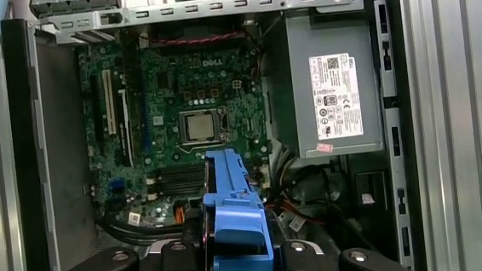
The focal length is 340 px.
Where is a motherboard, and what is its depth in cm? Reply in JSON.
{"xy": [164, 103], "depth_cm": 45.3}
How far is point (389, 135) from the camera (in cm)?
30.2
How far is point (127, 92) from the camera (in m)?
0.38
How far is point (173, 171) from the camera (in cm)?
44.9
